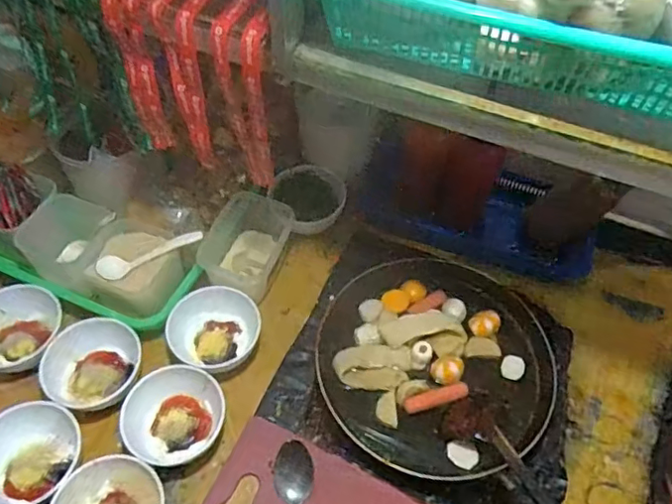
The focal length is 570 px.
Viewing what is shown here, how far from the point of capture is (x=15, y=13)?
0.468 m

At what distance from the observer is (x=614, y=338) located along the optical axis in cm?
63.1

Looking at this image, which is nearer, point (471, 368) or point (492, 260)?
point (471, 368)

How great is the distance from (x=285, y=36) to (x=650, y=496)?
20.77 inches

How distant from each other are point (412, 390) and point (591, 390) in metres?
0.189

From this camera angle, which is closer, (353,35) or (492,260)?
(353,35)

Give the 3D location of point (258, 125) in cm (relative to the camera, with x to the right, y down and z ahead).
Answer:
(-5.9, -9.6, 43.6)

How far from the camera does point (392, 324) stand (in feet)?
2.019

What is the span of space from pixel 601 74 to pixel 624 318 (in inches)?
16.47

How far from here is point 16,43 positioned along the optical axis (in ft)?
1.581

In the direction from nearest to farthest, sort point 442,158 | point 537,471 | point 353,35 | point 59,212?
point 353,35 < point 537,471 < point 59,212 < point 442,158

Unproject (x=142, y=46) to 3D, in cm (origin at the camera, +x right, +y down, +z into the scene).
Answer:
(-14.6, -15.4, 42.9)

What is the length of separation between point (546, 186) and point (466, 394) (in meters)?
0.282

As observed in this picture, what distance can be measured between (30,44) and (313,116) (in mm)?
320

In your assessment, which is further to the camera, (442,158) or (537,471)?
(442,158)

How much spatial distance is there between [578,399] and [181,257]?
44.1cm

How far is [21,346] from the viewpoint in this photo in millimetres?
595

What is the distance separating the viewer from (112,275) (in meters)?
0.603

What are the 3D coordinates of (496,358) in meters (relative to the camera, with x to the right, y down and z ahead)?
(0.169, 0.112, 0.603)

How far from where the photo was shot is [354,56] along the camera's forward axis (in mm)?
369

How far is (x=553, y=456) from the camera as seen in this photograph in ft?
1.824

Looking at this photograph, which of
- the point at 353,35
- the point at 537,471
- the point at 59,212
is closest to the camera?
the point at 353,35

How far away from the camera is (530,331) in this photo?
1.997 ft
